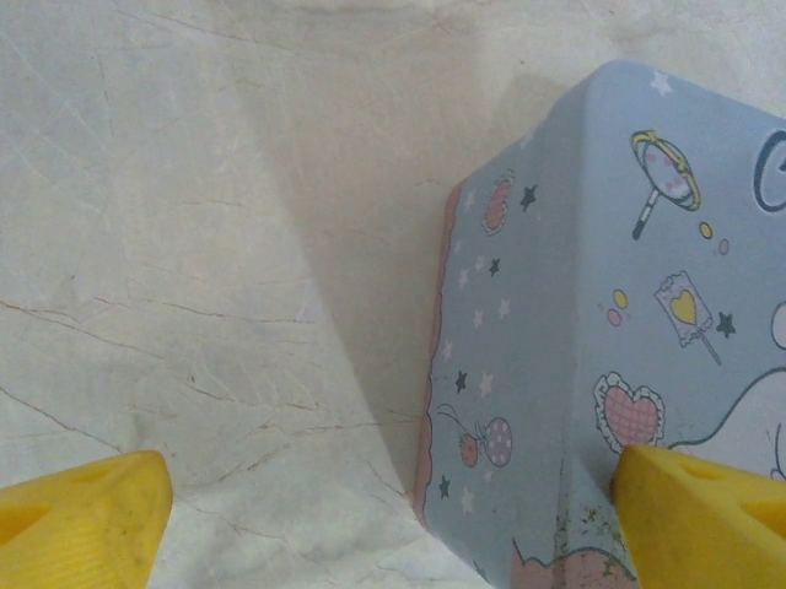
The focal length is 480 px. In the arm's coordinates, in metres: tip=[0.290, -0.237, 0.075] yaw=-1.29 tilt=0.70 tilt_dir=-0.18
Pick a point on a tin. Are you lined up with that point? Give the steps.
Tin: pixel (588, 308)
Going straight down, the gripper lands at: (321, 439)
Offset right in the picture ≈ 0.037 m
Offset up in the picture ≈ 0.033 m
Picture right, in the arm's axes = (cos(yaw), sin(yaw)) = (cos(-1.29), sin(-1.29)) = (0.277, -0.961)
Picture up, in the arm's axes = (-sin(yaw), cos(yaw)) = (0.961, 0.277)
Move = offset right × picture right + offset up × picture up = 0.037 × (0.277, -0.961) + 0.033 × (0.961, 0.277) = (0.042, -0.026) m
Goal = tip + move = (0.290, -0.237) + (0.042, -0.026) = (0.332, -0.263) m
Distance to move = √(0.042² + (-0.026)²) = 0.049 m
Lined up (within 0.02 m)? 0.049 ≥ 0.02, so no
